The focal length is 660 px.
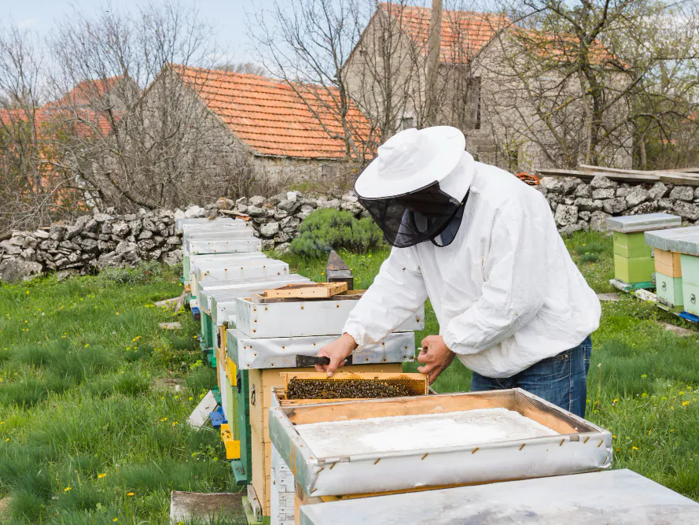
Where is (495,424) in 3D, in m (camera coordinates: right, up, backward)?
(0.35, -0.39, -1.61)

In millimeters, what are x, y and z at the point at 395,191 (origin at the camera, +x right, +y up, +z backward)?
(141, 220, -2066)

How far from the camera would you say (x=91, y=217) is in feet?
33.9

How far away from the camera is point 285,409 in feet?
5.20

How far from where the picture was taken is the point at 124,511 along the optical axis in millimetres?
3020

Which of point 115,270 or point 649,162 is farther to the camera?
point 649,162

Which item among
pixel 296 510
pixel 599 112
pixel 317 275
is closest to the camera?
pixel 296 510

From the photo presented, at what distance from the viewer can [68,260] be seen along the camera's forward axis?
31.9 ft

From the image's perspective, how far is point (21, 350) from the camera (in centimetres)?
560

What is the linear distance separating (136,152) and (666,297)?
9257 mm

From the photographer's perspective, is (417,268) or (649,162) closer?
(417,268)

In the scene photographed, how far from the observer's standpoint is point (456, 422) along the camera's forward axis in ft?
5.31

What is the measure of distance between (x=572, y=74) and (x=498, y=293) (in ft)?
36.6

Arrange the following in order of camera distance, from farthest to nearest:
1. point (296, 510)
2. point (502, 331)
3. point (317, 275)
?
point (317, 275)
point (502, 331)
point (296, 510)

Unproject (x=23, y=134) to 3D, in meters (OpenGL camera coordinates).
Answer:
(-6.09, 2.38, -12.28)

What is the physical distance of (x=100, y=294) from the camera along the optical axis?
27.4 feet

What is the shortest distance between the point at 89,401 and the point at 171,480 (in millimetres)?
1279

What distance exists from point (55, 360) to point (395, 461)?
195 inches

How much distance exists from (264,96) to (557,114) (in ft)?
21.1

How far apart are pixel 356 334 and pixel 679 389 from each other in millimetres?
2920

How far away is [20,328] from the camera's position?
6678mm

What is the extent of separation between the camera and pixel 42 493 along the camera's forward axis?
10.7 ft

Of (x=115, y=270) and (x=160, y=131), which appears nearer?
(x=115, y=270)
